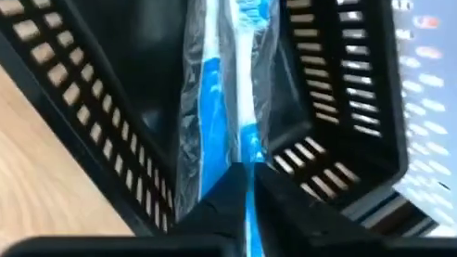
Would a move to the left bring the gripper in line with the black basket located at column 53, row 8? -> yep
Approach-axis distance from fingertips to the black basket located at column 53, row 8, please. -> 1.3 centimeters
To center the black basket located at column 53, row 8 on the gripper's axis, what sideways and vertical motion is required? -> 6.7 centimeters to the left and 5.7 centimeters up
